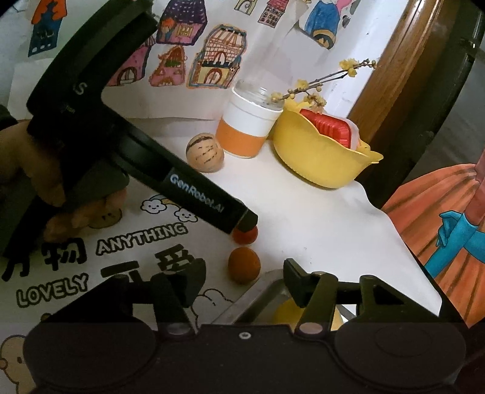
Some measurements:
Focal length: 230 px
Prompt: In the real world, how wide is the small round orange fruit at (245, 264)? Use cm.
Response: 2.7 centimetres

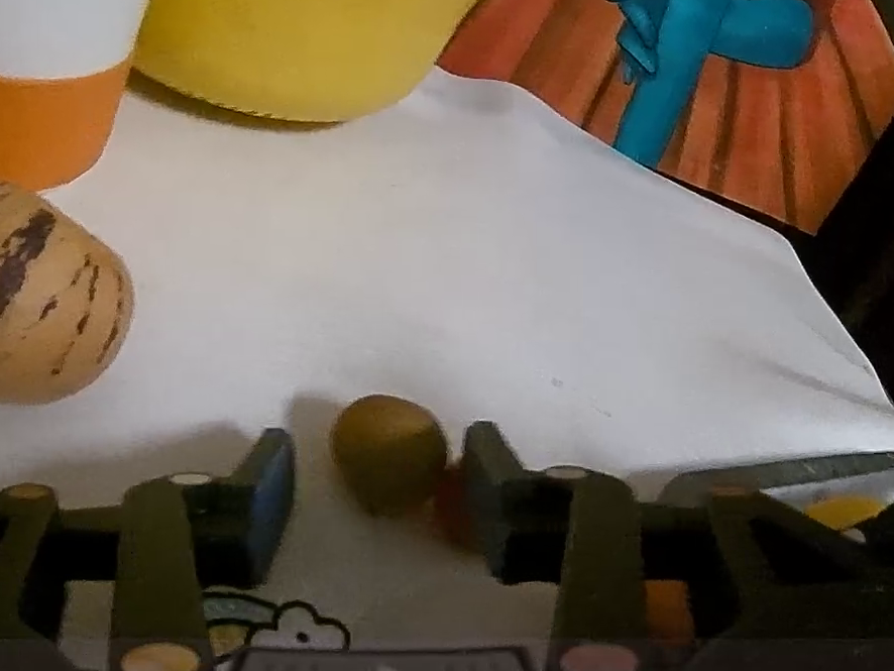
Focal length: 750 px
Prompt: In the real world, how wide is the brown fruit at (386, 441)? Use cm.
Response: 2.6 centimetres

